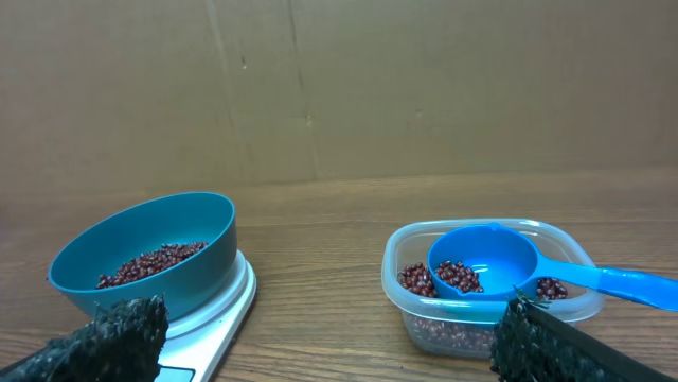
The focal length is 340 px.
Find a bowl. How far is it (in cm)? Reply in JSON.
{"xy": [186, 218], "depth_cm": 41.2}
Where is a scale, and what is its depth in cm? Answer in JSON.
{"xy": [201, 333], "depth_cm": 31.5}
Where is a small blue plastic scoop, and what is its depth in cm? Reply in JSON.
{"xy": [493, 248], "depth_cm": 31.8}
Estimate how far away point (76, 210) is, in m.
0.687
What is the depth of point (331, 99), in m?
0.597
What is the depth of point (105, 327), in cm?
7.1
